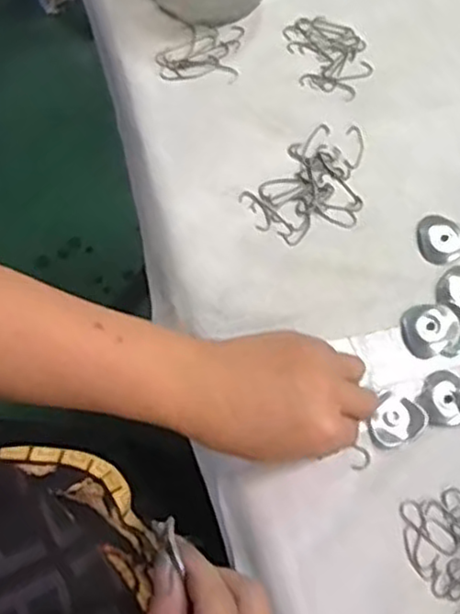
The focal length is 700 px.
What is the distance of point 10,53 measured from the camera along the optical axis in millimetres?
1484

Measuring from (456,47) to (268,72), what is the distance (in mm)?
153

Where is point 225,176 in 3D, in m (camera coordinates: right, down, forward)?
(-0.003, -0.095, 0.506)

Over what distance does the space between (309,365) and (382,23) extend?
0.316 m

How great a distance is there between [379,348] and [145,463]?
0.220 m

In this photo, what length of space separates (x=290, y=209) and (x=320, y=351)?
0.459ft

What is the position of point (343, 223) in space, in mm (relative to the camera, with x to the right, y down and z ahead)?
(82, -60, 503)

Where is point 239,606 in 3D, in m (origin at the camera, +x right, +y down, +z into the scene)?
(0.004, 0.136, 0.323)

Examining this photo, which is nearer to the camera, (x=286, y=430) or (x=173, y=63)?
(x=286, y=430)

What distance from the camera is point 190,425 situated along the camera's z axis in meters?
0.383

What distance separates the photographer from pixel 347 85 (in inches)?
21.03

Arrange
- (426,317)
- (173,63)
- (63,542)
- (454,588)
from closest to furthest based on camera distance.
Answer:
(63,542)
(454,588)
(426,317)
(173,63)

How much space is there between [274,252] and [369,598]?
9.06 inches

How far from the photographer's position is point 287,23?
21.72 inches

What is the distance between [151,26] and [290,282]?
0.788 feet

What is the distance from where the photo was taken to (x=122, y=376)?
373 mm

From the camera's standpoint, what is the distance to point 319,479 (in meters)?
0.450

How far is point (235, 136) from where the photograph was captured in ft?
1.689

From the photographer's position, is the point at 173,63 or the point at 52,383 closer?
the point at 52,383

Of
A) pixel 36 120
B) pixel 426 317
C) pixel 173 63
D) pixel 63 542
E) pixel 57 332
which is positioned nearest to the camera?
pixel 63 542

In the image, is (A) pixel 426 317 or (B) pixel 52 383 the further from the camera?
(A) pixel 426 317

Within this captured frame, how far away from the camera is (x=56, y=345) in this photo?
362mm

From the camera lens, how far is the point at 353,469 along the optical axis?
453 mm
